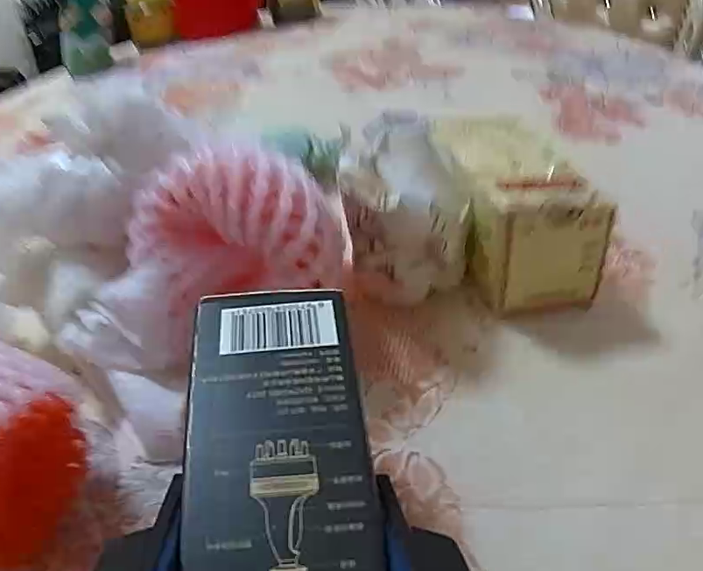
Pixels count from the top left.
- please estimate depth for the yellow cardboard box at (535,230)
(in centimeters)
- 19.9 cm
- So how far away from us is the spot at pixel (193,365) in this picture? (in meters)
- 0.117 m
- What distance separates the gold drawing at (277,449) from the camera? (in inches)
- 4.0 in
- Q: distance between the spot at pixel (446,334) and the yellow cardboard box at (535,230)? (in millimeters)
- 55 mm
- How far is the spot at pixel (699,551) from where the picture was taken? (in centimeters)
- 12.9 cm
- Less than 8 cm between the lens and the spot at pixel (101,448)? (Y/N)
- N
